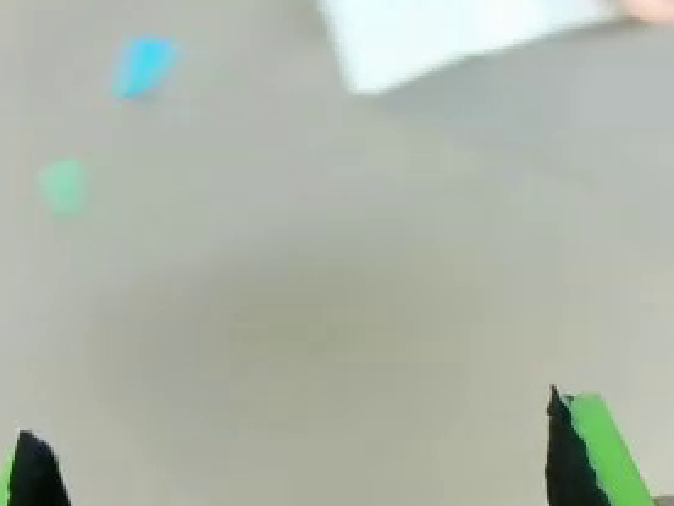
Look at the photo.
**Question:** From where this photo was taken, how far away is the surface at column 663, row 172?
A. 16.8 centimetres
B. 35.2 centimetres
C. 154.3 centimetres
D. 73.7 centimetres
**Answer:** B

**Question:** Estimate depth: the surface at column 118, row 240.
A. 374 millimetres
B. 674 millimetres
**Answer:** A

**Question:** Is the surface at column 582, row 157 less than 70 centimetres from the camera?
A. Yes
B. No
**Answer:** A

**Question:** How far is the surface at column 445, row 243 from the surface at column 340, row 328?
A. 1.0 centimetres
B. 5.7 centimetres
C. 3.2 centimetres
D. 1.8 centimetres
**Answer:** B

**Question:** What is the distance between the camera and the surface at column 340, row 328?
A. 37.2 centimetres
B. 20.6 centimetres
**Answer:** A

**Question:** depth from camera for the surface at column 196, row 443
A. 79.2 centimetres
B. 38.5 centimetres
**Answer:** B

